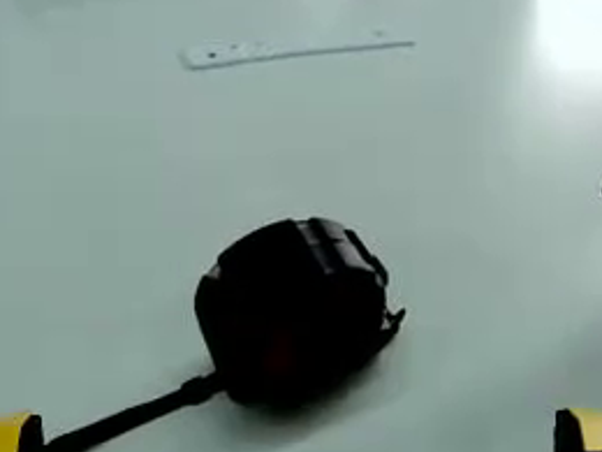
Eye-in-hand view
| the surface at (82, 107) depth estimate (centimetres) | 42 |
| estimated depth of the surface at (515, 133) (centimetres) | 45 |
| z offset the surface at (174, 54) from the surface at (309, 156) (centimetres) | 13 |
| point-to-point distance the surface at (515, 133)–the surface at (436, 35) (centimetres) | 26 |
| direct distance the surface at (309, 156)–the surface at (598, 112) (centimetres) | 39 |
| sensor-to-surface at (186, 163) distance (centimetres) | 37 |
